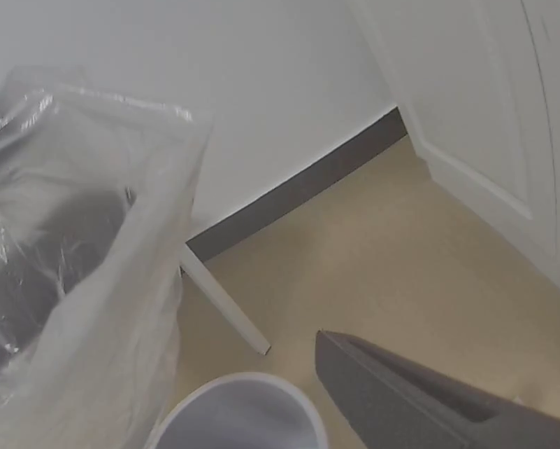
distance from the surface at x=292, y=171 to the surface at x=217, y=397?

0.669 m

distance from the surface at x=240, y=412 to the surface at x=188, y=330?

0.452 m

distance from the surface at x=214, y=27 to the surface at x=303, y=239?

0.566 m

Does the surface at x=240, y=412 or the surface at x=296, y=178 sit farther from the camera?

The surface at x=296, y=178

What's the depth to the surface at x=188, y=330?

0.902 m

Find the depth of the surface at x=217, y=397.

0.462 m

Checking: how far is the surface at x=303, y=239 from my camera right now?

0.970 m

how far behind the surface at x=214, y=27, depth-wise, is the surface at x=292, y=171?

0.264 m

